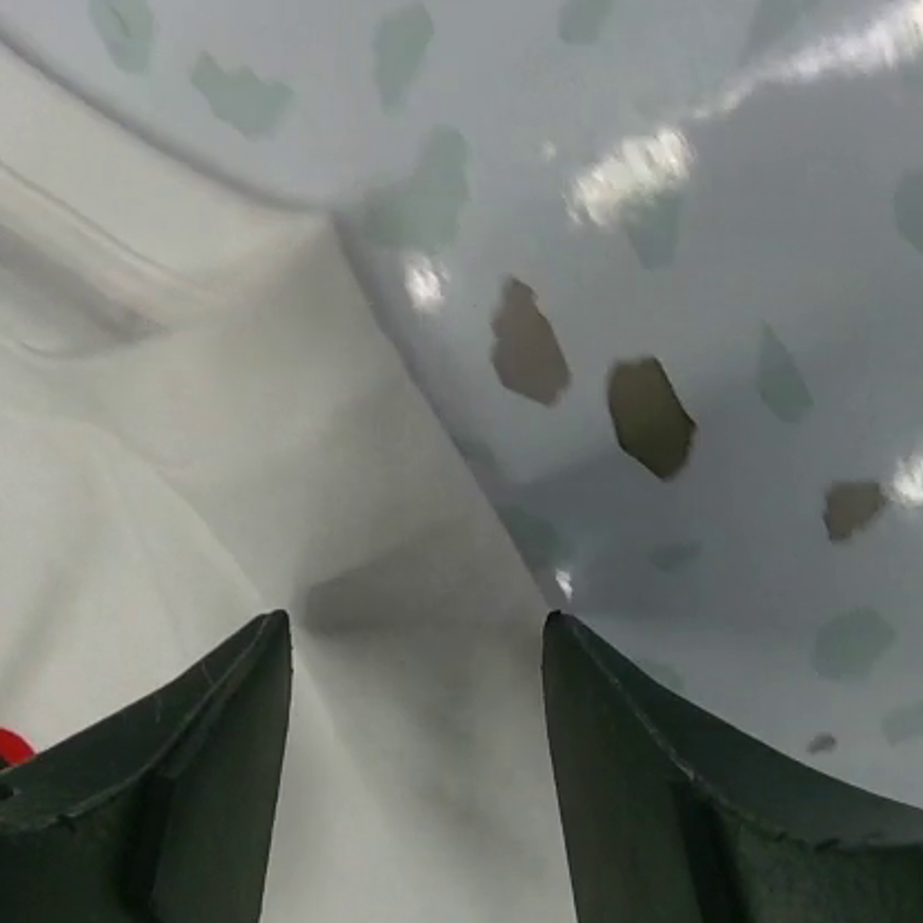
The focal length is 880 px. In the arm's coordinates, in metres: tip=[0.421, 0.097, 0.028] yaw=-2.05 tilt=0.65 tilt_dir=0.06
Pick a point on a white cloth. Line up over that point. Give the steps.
White cloth: pixel (45, 450)
Where the gripper would land: (450, 597)
Offset right in the image ≈ -0.091 m
Offset up in the image ≈ 0.021 m
Image right, in the arm's axes = (cos(yaw), sin(yaw)) = (cos(-2.05), sin(-2.05)) = (-0.461, -0.887)
Image up, in the arm's axes = (-sin(yaw), cos(yaw)) = (0.887, -0.461)
Move = offset right × image right + offset up × image up = -0.091 × (-0.461, -0.887) + 0.021 × (0.887, -0.461) = (0.061, 0.071) m
New position = tip + move = (0.421, 0.097) + (0.061, 0.071) = (0.482, 0.168) m
Distance to move = √(0.061² + 0.071²) = 0.094 m
Lined up already (within 0.02 m)? 0.094 ≥ 0.02, so no
